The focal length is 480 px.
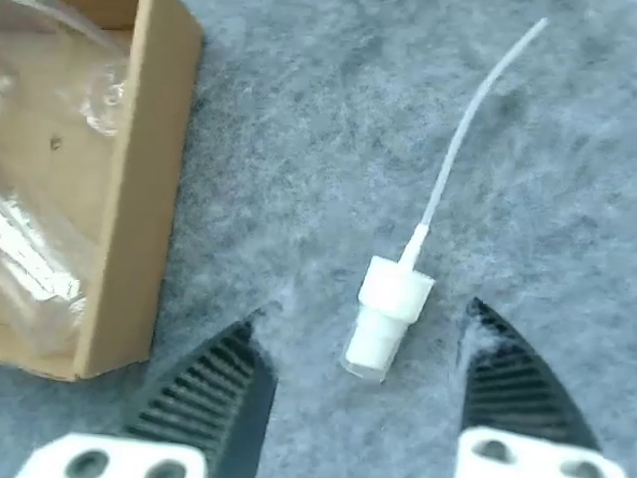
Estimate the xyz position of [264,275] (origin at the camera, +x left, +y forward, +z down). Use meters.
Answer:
(0.022, 0.197, 0.015)

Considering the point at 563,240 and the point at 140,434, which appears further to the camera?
the point at 563,240

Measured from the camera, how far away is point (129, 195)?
17.2 cm

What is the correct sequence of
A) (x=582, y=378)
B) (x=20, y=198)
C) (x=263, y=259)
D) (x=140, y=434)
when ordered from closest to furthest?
(x=140, y=434) < (x=582, y=378) < (x=263, y=259) < (x=20, y=198)

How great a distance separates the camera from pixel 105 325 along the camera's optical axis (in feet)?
0.55

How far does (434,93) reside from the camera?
18.6cm

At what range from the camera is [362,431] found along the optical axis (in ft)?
0.60

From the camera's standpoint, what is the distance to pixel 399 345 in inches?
6.81

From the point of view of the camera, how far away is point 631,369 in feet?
0.54

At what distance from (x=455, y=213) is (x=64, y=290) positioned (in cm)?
15.2

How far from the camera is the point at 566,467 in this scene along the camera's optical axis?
2.89 inches

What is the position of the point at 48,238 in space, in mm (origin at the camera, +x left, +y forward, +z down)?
(113, 203, 0)

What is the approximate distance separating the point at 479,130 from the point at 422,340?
3.17 inches

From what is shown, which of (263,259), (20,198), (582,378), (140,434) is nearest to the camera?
(140,434)

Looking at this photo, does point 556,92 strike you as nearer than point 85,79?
Yes

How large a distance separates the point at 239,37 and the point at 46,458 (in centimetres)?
18.0

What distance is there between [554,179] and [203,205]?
0.14 m

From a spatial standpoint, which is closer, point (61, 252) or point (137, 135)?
point (137, 135)

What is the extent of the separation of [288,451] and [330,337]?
0.05 m

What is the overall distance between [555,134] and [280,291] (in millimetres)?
117

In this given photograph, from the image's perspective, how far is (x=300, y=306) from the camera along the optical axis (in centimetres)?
19.2

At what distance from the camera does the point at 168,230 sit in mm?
202

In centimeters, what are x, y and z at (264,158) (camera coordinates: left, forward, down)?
(2.3, 20.1, -3.3)
